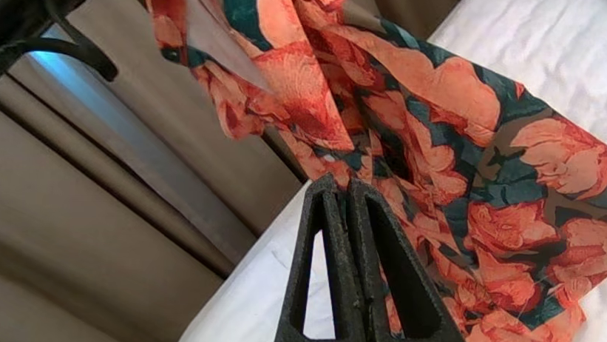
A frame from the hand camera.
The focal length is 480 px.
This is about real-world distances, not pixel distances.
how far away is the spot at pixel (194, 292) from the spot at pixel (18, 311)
0.56 metres
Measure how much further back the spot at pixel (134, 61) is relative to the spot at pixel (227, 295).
0.33 metres
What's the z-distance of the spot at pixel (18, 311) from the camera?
1.30 metres
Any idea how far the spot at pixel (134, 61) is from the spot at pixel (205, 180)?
0.46 metres
